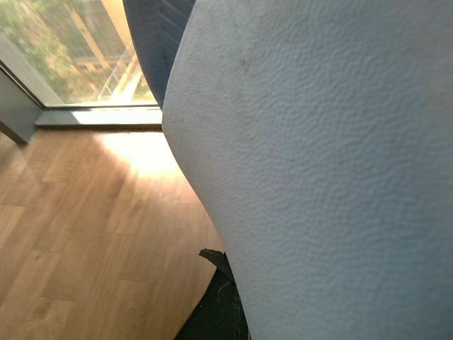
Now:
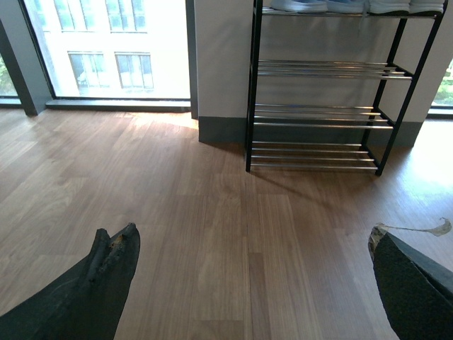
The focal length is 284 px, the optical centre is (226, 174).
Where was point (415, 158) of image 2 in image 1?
out of view
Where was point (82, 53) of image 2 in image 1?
out of view
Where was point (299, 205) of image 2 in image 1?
hidden
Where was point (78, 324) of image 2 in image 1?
on the gripper
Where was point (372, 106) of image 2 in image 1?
out of view
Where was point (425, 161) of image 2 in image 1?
out of view
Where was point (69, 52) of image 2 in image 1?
out of view
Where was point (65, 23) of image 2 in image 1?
out of view
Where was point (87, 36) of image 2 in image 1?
out of view
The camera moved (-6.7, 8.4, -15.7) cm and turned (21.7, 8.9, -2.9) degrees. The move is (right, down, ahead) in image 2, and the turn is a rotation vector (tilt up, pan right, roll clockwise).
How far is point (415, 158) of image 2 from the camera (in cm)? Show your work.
Same point in image 1: out of view, so can't triangulate
Depth ≈ 114.1 cm
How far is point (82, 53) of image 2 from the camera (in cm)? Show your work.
Same point in image 1: out of view, so can't triangulate
Depth ≈ 163.6 cm
